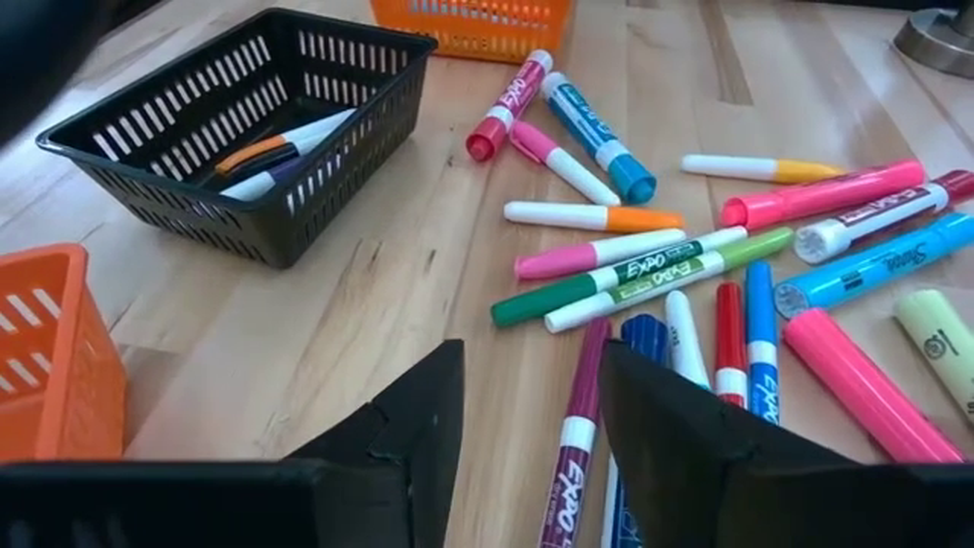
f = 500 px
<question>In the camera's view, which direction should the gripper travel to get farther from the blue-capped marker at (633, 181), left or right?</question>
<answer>left</answer>
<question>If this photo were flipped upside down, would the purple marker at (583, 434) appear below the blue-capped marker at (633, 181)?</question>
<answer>no</answer>
